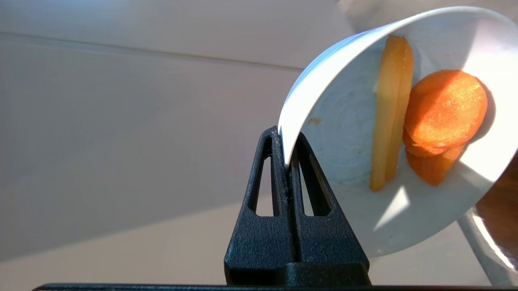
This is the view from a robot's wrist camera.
Between the yellow stick and the dish, the lens is nearest to the yellow stick.
To grasp the yellow stick, the gripper must open about 1.4 centimeters.
